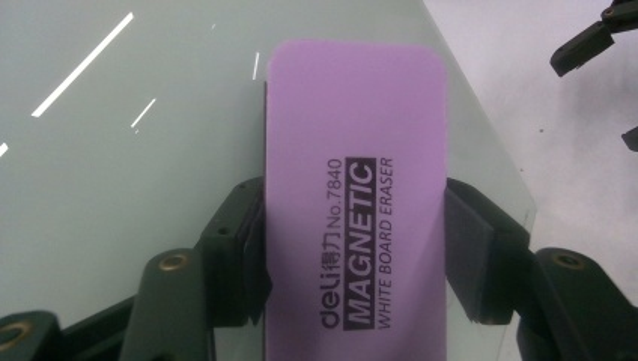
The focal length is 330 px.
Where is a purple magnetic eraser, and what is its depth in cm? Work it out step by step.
Pixel: (355, 113)
Edge pixels: (265, 200), (441, 201)
Apparent size = √((441 - 265)² + (201 - 200)²) = 176 px
Real size ≈ 4.6 cm
Depth = focal length · real size / apparent size = 330 · 4.6 / 176 = 8.6 cm
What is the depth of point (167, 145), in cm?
11.3
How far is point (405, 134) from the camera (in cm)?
8.5
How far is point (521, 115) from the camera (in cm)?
30.9
